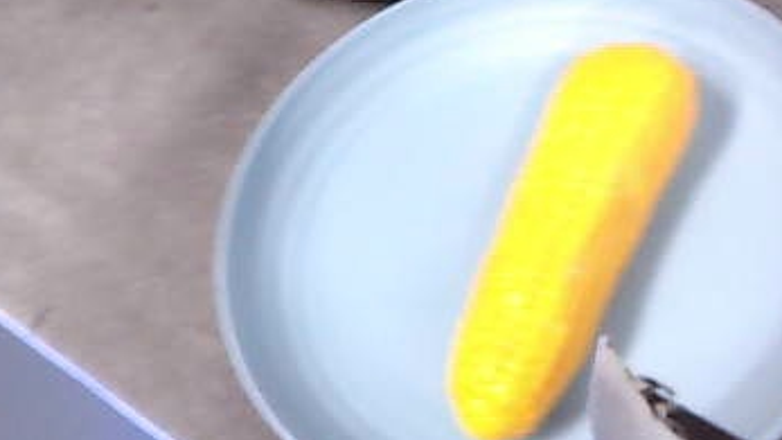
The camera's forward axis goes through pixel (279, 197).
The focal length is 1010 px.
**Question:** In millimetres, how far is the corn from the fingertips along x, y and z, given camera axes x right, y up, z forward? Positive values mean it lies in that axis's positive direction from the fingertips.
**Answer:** [99, 48, 164]

